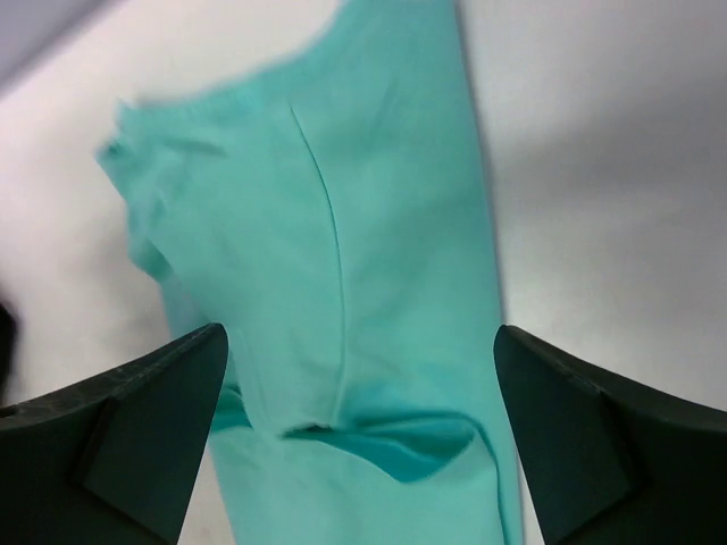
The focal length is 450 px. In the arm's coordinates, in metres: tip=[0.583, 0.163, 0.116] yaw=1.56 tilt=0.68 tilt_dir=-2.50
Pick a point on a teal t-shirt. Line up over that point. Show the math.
Teal t-shirt: pixel (309, 215)
Going straight down, the gripper lands at: (435, 253)
Error right in the picture ~ -0.073 m
Error up in the picture ~ 0.012 m
Picture right, in the arm's axes = (cos(yaw), sin(yaw)) = (cos(1.56), sin(1.56)) = (0.011, 1.000)
Picture up, in the arm's axes = (-sin(yaw), cos(yaw)) = (-1.000, 0.011)
Move = error right * picture right + error up * picture up = -0.073 * (0.011, 1.000) + 0.012 * (-1.000, 0.011) = (-0.013, -0.073) m
Goal = tip + move = (0.583, 0.163) + (-0.013, -0.073) = (0.570, 0.090) m
Length of the move = sqrt((-0.013)**2 + (-0.073)**2) = 0.074 m
Lined up to begin with (within 0.02 m)? 0.074 >= 0.02, so no
